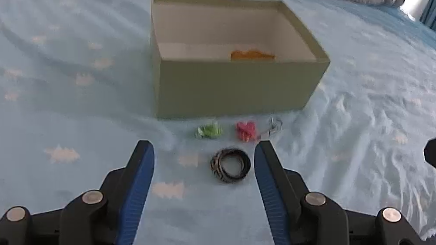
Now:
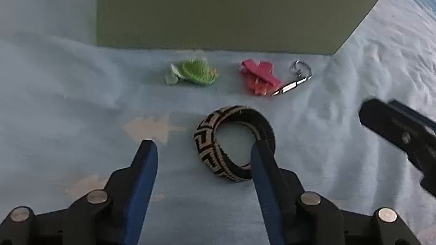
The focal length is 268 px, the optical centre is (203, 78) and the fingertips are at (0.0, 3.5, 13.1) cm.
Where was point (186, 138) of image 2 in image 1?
[206, 164]
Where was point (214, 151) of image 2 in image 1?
[219, 170]
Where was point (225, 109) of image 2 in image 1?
[225, 149]
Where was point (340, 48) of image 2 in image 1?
[306, 104]
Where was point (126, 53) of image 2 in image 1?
[173, 122]
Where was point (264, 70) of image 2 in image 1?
[249, 127]
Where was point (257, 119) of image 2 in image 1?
[242, 153]
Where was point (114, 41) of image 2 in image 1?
[167, 116]
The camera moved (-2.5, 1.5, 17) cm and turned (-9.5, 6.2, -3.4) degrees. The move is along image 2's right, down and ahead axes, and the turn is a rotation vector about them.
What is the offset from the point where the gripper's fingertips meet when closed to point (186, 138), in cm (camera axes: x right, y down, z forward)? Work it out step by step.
Same point in image 1: (206, 164)
Lens distortion: too large to triangulate
Depth ≈ 15.6 cm
Right of the camera = (x - centre x) × depth / focal length = (186 - 203) × 15.6 / 268 = -1.0 cm
Down from the camera = (y - centre y) × depth / focal length = (138 - 78) × 15.6 / 268 = 3.5 cm
From the fingertips = (right, down, depth) - fingertips = (-1.0, 3.5, 15.6) - (0.0, 3.5, 13.1) = (-1.0, 0.0, 2.5) cm
Is that point where the fingertips would close? no
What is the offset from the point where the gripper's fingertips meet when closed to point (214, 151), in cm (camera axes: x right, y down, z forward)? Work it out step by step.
Same point in image 1: (219, 170)
Lens distortion: too large to triangulate
Depth ≈ 14.1 cm
Right of the camera = (x - centre x) × depth / focal length = (214 - 203) × 14.1 / 268 = 0.6 cm
Down from the camera = (y - centre y) × depth / focal length = (151 - 78) × 14.1 / 268 = 3.8 cm
From the fingertips = (right, down, depth) - fingertips = (0.6, 3.8, 14.1) - (0.0, 3.5, 13.1) = (0.6, 0.3, 1.0) cm
Is that point where the fingertips would close? maybe
